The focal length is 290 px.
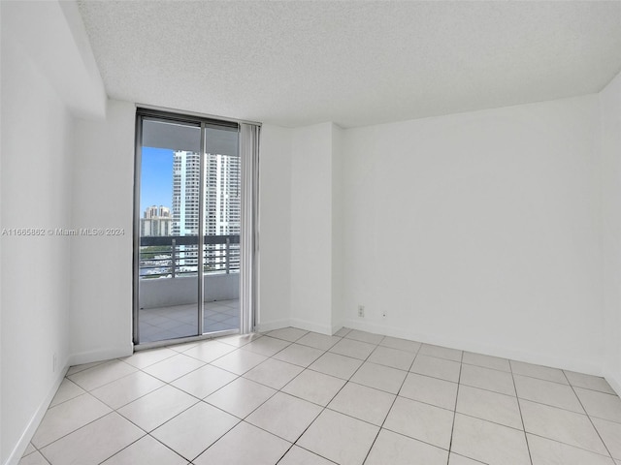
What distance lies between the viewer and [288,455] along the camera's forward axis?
5.56 ft

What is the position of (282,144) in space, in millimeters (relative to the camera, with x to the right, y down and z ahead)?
(-364, -1155, 3818)

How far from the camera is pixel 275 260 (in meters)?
3.78

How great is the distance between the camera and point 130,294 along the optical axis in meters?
2.99

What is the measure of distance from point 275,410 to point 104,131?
9.88ft

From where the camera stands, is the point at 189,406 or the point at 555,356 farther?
the point at 555,356

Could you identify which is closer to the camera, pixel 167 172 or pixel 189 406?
pixel 189 406

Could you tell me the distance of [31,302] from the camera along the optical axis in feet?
6.19

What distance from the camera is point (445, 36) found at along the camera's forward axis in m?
1.92

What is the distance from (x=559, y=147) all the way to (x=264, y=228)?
10.5 ft

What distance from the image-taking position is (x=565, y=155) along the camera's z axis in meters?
2.77

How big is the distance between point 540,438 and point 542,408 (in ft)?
1.37

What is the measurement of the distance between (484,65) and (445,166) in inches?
46.6

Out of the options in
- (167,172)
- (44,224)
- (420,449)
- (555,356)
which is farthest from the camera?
(167,172)

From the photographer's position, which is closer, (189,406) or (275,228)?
(189,406)

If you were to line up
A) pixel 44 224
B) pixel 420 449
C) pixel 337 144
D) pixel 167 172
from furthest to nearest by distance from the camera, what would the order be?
1. pixel 167 172
2. pixel 337 144
3. pixel 44 224
4. pixel 420 449

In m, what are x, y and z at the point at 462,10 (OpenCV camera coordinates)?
(0.88, -1.29, 1.69)

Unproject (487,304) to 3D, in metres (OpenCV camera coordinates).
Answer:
(1.88, 0.77, 3.08)

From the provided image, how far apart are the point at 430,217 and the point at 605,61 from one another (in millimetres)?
1823

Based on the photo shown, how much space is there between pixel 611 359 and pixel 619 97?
2188 millimetres

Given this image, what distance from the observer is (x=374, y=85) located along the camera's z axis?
2.62 m

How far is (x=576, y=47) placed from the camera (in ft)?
6.57

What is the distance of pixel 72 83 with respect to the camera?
84.9 inches
